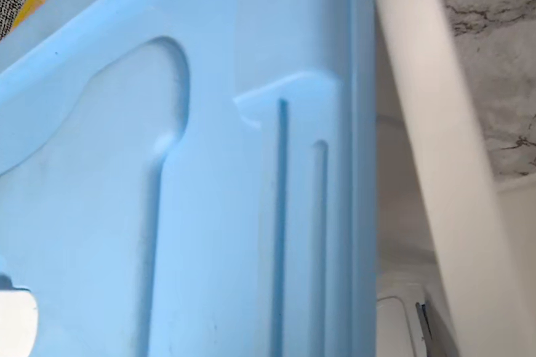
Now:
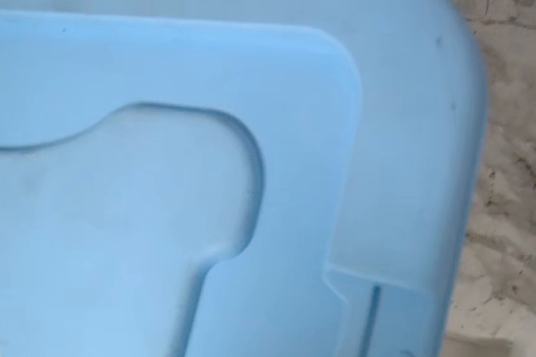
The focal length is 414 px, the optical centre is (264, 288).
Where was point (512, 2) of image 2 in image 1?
hidden
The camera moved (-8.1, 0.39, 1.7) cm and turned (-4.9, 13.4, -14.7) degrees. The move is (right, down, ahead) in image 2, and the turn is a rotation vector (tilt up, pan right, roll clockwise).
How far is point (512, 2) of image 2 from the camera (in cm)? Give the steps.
Same point in image 1: hidden, so can't triangulate
Depth by eye ≈ 26.0 cm
